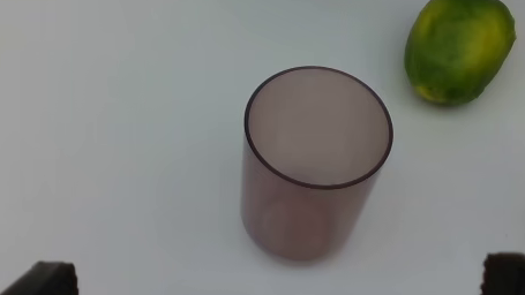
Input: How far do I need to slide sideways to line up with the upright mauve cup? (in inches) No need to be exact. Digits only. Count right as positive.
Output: 1
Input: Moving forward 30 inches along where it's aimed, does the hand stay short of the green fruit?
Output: no
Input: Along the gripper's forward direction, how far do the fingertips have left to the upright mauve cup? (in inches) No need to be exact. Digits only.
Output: 10
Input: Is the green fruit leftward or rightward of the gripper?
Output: right
